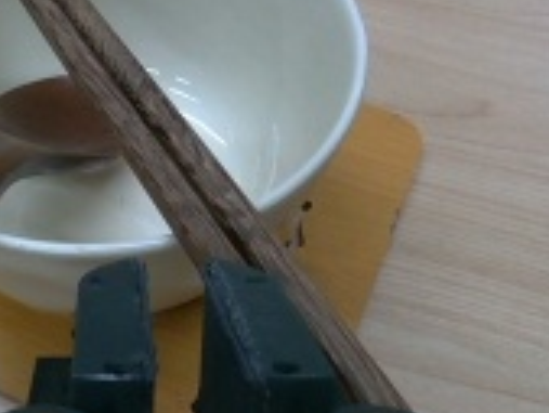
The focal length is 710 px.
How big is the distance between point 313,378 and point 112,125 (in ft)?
0.241

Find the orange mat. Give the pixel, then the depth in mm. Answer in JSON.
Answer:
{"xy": [368, 177], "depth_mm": 231}

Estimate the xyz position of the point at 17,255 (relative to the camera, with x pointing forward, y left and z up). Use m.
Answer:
(0.111, 0.042, -0.008)

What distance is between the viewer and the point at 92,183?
0.211 meters

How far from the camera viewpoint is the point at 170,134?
126 mm

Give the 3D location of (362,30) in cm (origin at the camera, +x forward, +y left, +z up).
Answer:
(16.9, -1.8, 3.9)

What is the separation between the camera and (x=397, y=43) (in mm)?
275

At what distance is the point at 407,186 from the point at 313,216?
31 millimetres

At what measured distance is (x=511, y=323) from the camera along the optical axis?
21.1 cm

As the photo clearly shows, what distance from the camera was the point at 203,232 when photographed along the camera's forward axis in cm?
11.3

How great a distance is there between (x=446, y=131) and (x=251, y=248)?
156mm

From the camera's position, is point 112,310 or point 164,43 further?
point 164,43

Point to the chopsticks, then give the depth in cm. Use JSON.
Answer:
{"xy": [141, 112], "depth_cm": 13.3}

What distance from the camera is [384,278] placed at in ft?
0.701

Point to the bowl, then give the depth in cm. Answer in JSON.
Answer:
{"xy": [206, 30], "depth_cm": 21.2}

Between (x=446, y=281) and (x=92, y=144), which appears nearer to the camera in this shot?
(x=92, y=144)

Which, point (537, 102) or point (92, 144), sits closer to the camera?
point (92, 144)

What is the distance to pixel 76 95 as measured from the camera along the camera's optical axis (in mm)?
203

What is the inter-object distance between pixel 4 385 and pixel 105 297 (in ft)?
0.345

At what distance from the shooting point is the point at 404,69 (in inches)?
10.54
